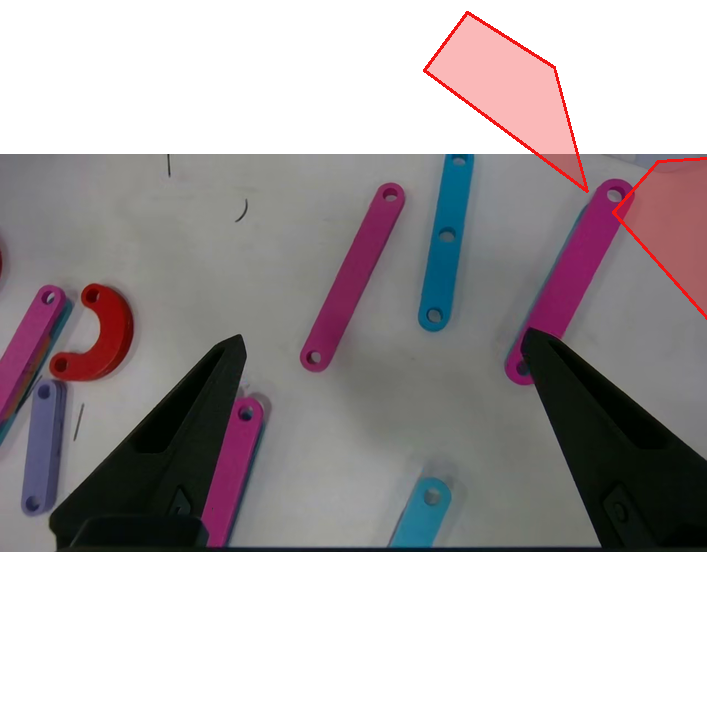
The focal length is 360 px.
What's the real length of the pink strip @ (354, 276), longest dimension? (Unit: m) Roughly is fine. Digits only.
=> 0.13
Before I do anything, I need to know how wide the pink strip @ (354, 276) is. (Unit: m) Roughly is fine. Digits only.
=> 0.02
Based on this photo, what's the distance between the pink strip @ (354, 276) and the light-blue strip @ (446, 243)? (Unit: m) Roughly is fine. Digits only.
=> 0.06
